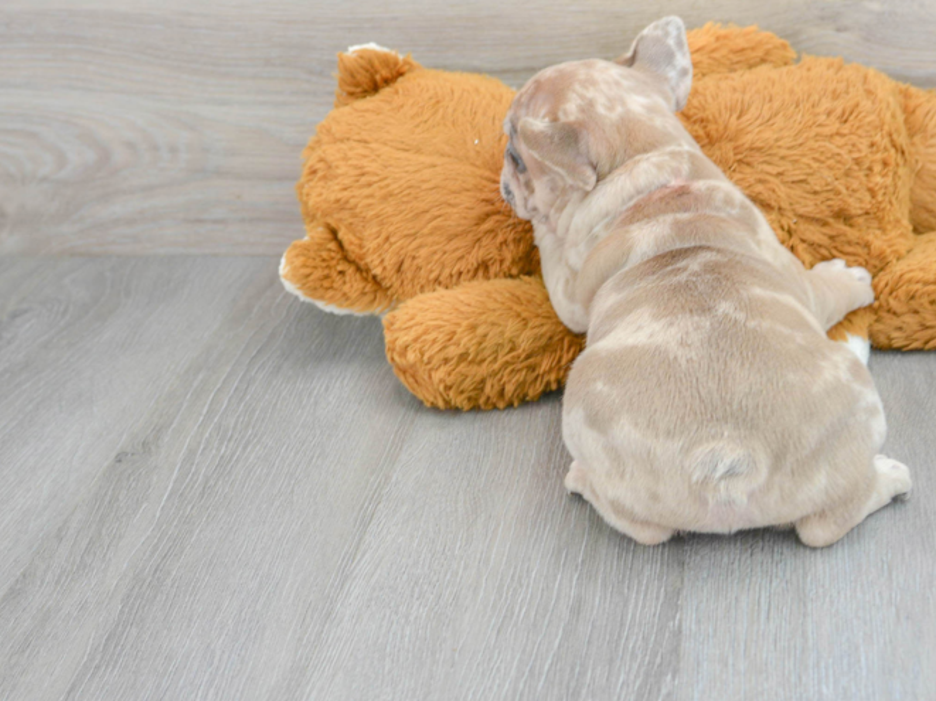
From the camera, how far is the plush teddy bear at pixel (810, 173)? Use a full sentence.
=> Measured from the camera, the plush teddy bear at pixel (810, 173) is 0.722 m away.
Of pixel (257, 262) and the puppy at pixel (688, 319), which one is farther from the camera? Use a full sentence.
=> Given the puppy at pixel (688, 319) and pixel (257, 262), the farther one from the lens is pixel (257, 262).
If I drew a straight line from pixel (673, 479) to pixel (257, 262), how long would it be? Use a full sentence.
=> The distance from pixel (673, 479) to pixel (257, 262) is 0.410 m.
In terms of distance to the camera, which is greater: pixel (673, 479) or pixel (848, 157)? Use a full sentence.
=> Checking pixel (673, 479) against pixel (848, 157), the farther from the camera turns out to be pixel (848, 157).
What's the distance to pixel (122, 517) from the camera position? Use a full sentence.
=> Pixel (122, 517) is at a depth of 0.650 m.
